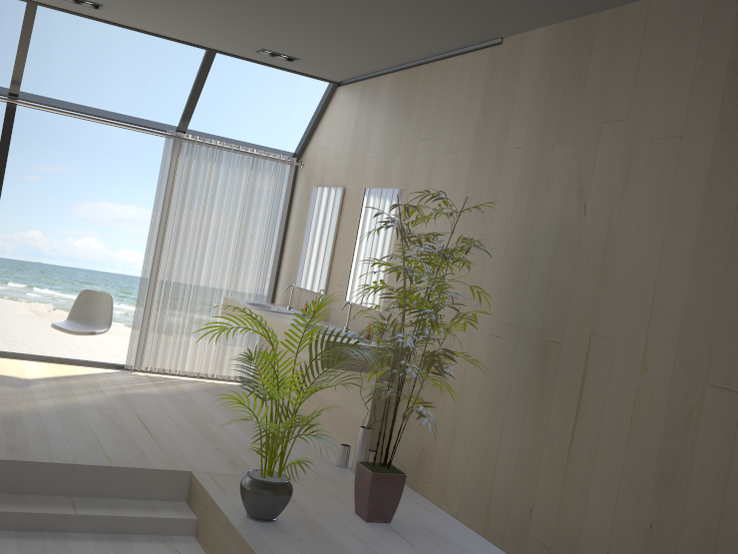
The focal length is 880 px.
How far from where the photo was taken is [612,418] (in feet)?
12.8

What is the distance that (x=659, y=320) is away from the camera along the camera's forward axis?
3746 millimetres

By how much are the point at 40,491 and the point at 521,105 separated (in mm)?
3302

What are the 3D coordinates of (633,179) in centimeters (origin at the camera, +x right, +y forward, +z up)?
(121, 402, 45)

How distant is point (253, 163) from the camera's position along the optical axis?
7.87 metres

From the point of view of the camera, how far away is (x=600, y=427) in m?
3.97

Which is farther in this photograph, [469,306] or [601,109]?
[469,306]

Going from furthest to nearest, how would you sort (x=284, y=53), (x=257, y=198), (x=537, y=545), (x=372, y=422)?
(x=257, y=198), (x=284, y=53), (x=372, y=422), (x=537, y=545)

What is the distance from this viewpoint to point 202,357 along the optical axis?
25.6 ft

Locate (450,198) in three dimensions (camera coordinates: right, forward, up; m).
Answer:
(0.51, 5.50, 0.49)

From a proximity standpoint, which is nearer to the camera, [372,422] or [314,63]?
[372,422]

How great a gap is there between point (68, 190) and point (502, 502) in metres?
14.3

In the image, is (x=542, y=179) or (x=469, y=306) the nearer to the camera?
(x=542, y=179)

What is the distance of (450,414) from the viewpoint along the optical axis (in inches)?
202

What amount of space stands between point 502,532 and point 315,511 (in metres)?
0.96

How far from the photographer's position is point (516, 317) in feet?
15.4

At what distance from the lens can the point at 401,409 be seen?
566 centimetres

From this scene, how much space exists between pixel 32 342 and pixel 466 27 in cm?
1408

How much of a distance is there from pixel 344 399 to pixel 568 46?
2.83m

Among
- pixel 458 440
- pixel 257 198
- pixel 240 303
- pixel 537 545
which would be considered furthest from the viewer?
pixel 257 198

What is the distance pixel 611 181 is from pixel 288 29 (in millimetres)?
2739

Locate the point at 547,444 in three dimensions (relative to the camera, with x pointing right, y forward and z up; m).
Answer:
(0.86, 4.29, -0.81)

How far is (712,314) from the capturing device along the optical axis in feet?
11.5
